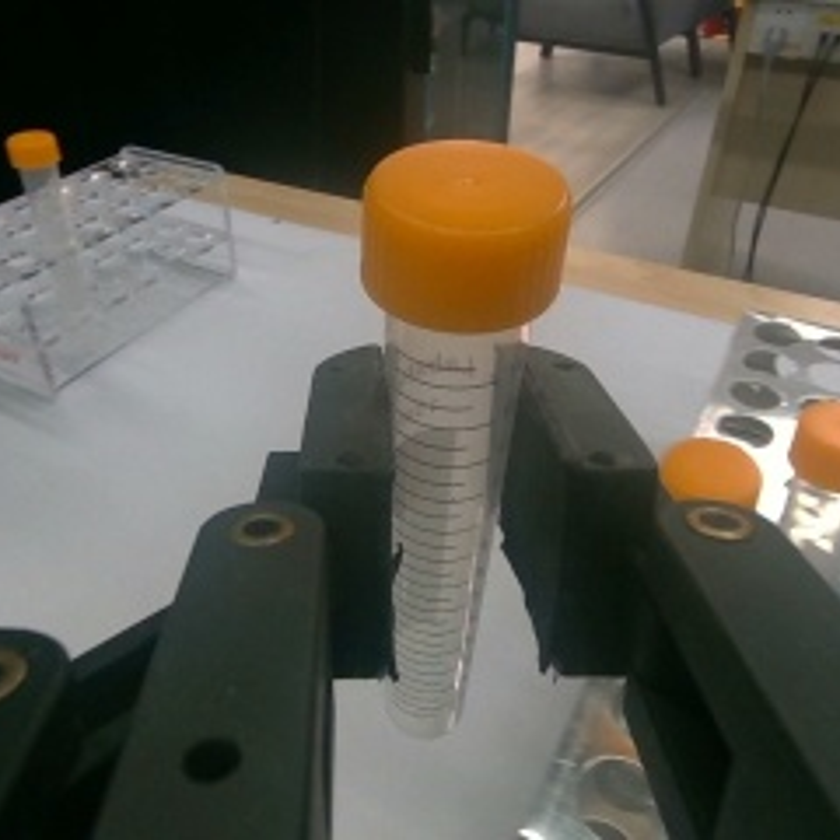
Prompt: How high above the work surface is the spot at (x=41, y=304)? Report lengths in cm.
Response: About 4.5cm.

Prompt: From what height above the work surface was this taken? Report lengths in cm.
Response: About 22.9cm.

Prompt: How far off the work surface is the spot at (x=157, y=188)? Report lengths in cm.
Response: About 6.8cm.

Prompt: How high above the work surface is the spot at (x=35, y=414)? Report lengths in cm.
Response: About 0.0cm.

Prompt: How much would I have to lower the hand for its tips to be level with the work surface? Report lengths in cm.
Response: About 15.5cm.

